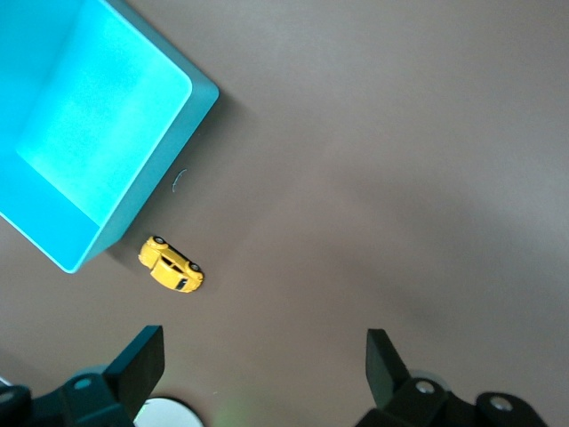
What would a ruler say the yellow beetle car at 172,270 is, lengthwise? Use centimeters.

Probably 10.5 cm.

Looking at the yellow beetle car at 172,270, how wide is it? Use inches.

Best guess: 2.0 in.

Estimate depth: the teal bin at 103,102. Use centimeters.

49.5 cm or so.

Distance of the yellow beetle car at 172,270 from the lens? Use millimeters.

Close to 513 mm.

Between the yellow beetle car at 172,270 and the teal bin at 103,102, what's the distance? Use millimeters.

They're about 264 mm apart.

